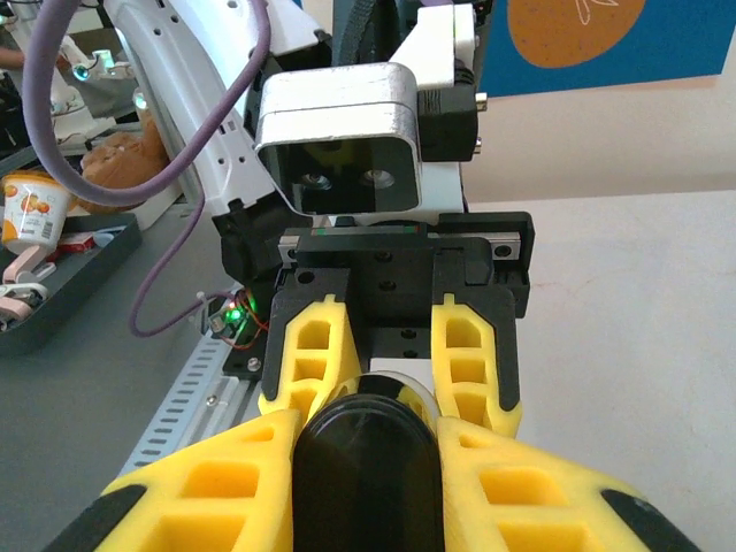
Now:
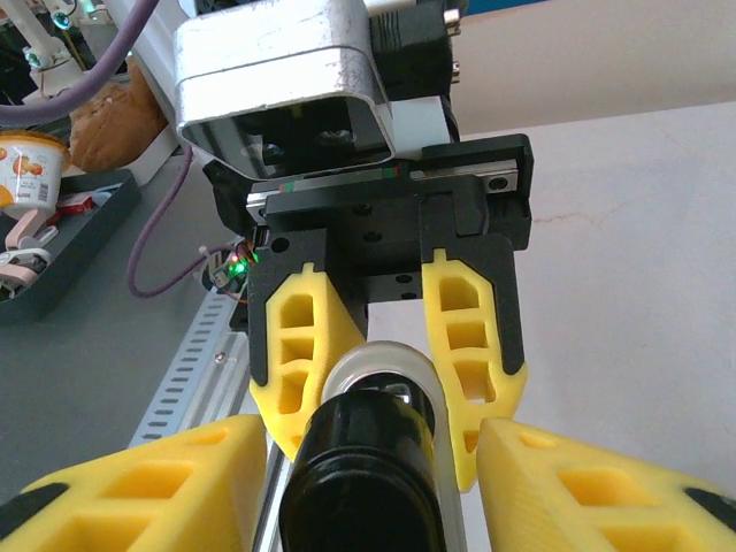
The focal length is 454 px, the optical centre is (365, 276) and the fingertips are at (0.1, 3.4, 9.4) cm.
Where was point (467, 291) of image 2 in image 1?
[471, 332]
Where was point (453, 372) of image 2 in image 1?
[453, 402]
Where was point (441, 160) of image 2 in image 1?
[454, 225]
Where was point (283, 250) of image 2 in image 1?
[308, 281]
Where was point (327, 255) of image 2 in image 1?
[347, 291]
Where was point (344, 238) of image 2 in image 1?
[362, 284]
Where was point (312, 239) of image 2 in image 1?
[335, 276]
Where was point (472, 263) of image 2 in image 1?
[477, 308]
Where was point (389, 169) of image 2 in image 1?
[410, 227]
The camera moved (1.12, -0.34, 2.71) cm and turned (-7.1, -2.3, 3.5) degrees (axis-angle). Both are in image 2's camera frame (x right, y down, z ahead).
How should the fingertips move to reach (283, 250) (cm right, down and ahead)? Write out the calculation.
Same point in image 1: (308, 281)
Lens distortion: small
With the camera's turn undone = (308, 281) rotated by (7.1, 2.3, -3.5) degrees = (325, 228)
Parallax in x = 325 - 283 = 42 px
Pixels from centre = 325 - 365 = -40 px
Depth = (focal length × move right - pixels from centre × move ahead) / parallax = (454 × 1.12 - (-40) × 2.71) / 42 = (508.48 - (-108.4)) / 42 = 616.88 / 42 = 14.7 cm
Right of the camera = (x - centre x) × depth / focal length = (283 - 365) × 14.7 / 454 = -2.7 cm
Down from the camera = (y - centre y) × depth / focal length = (250 - 276) × 14.7 / 454 = -0.8 cm
Offset = (right, down, depth) - fingertips = (-2.7, -0.8, 14.7) - (0.1, 3.4, 9.4) = (-2.8, -4.2, 5.3) cm
Between the fingers? no
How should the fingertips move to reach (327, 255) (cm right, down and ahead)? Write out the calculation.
Same point in image 1: (347, 291)
Lens distortion: small
With the camera's turn undone = (347, 291) rotated by (7.1, 2.3, -3.5) degrees = (364, 235)
Parallax in x = 364 - 327 = 37 px
Pixels from centre = 364 - 365 = -1 px
Depth = (focal length × move right - pixels from centre × move ahead) / parallax = (454 × 1.12 - (-1) × 2.71) / 37 = (508.48 - (-2.71)) / 37 = 511.19 / 37 = 13.8 cm
Right of the camera = (x - centre x) × depth / focal length = (327 - 365) × 13.8 / 454 = -1.2 cm
Down from the camera = (y - centre y) × depth / focal length = (255 - 276) × 13.8 / 454 = -0.6 cm
Offset = (right, down, depth) - fingertips = (-1.2, -0.6, 13.8) - (0.1, 3.4, 9.4) = (-1.3, -4.0, 4.4) cm
Between the fingers? no
